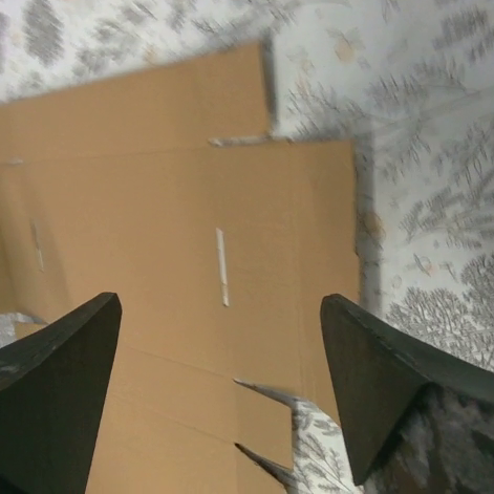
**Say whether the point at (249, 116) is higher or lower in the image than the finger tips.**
higher

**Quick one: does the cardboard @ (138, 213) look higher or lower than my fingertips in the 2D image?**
higher

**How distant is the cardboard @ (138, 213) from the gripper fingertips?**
247mm

